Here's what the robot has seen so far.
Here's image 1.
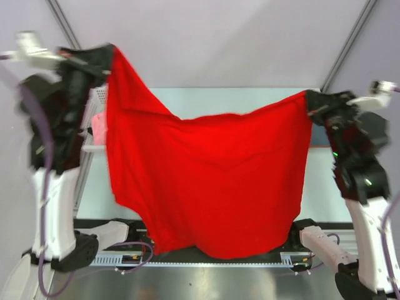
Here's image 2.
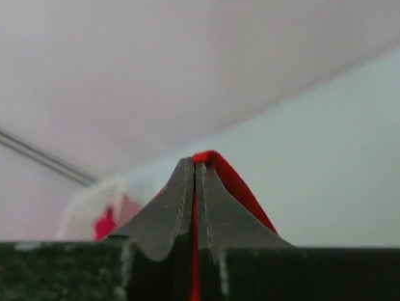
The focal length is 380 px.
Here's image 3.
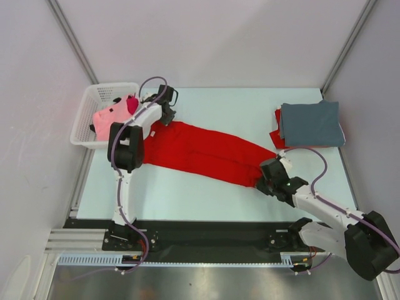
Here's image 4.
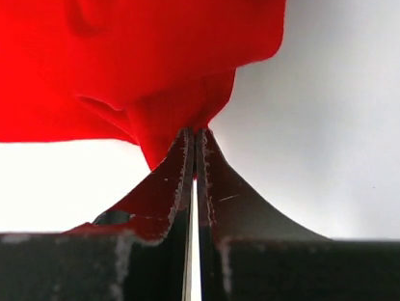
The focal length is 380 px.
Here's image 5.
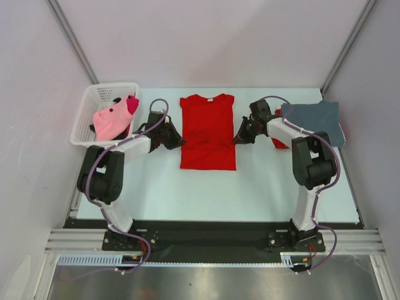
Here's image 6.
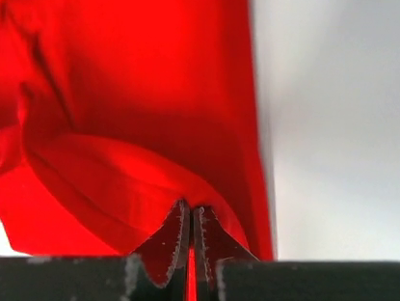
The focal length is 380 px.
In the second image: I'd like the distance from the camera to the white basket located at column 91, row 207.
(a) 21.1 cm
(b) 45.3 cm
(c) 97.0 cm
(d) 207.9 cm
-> c
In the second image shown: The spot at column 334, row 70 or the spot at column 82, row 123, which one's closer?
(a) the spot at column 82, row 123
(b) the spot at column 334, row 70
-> b
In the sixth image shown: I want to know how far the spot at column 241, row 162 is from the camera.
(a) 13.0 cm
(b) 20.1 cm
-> b
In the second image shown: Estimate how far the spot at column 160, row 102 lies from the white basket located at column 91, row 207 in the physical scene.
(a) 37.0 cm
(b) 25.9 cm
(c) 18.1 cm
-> a
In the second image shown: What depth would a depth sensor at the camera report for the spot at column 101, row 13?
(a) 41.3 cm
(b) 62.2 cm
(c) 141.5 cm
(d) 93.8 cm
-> b
